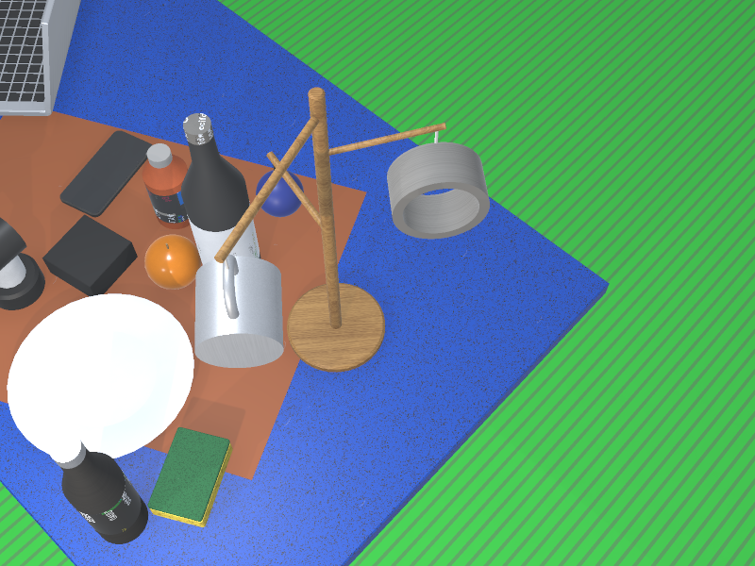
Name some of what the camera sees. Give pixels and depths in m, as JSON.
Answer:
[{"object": "sponge", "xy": [191, 477], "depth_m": 1.087}, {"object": "bottle", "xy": [166, 186], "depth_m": 1.218}]

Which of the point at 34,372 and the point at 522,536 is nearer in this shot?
the point at 34,372

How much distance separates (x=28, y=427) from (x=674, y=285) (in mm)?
1514

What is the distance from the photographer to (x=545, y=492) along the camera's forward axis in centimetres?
191.4

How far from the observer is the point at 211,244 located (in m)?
1.142

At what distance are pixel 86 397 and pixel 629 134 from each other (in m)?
1.658

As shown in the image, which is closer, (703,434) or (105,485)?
(105,485)

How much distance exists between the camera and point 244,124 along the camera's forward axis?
139.3 centimetres

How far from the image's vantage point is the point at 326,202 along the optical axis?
964mm

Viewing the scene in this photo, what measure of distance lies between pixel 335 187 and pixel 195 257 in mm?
234

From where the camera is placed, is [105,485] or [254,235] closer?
[105,485]

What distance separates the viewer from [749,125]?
94.46 inches

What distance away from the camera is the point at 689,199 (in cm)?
228.3

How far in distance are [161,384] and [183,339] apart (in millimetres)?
64

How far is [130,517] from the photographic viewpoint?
1.035 m

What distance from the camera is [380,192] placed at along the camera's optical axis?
1.330 meters

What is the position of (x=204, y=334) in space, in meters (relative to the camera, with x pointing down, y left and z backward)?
(0.045, 0.150, -0.818)

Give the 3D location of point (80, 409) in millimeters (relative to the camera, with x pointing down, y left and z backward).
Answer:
(156, 365, -1158)
